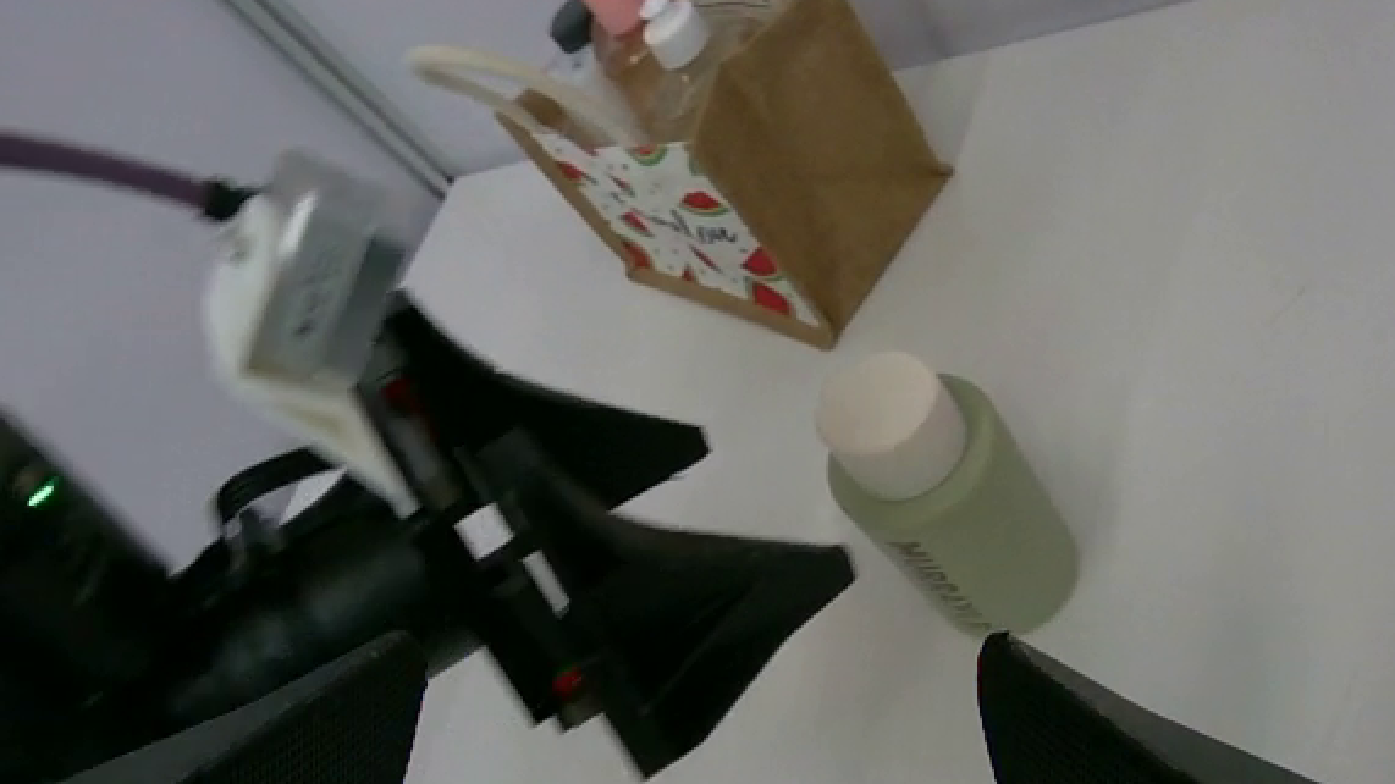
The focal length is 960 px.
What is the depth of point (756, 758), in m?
0.481
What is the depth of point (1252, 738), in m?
0.365
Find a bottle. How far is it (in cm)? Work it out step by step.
Pixel: (929, 475)
Edge pixels: (873, 538), (1018, 451)
Size in pixels = √((1018 - 873)² + (538 - 451)²) = 169 px
True size ≈ 6.3 cm
Distance from the camera = focal length × true size / size in pixels = 960 × 6.3 / 169 = 35.8 cm
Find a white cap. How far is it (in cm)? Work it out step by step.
Pixel: (890, 426)
Edge pixels: (853, 367), (933, 487)
Size in pixels = √((933 - 853)² + (487 - 367)²) = 144 px
True size ≈ 5.3 cm
Distance from the camera = focal length × true size / size in pixels = 960 × 5.3 / 144 = 35.3 cm
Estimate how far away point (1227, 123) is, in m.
0.495
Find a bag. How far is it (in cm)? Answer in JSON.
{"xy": [773, 218], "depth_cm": 52.4}
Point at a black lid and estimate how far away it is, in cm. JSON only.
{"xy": [570, 23], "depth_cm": 56.7}
